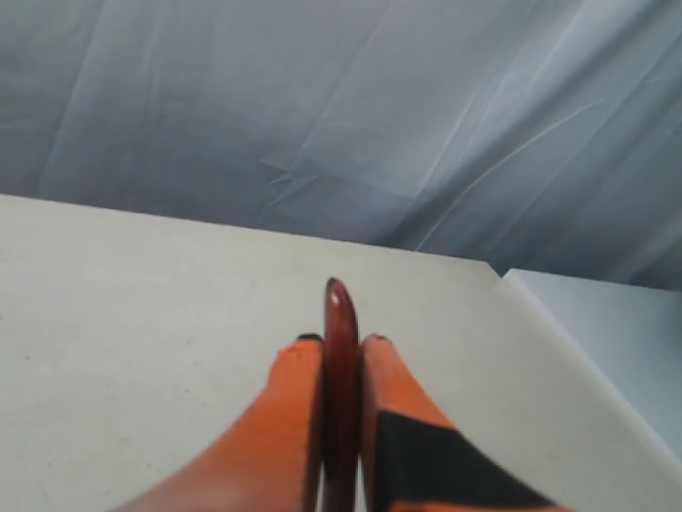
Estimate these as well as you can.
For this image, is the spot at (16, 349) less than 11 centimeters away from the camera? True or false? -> False.
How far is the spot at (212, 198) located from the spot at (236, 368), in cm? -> ~28 centimeters
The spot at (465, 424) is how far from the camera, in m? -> I'd estimate 0.45 meters.
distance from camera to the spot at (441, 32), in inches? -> 23 inches, roughly.
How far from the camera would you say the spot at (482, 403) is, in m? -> Looks like 0.49 meters.
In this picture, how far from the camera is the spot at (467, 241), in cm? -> It's 90 centimeters away.
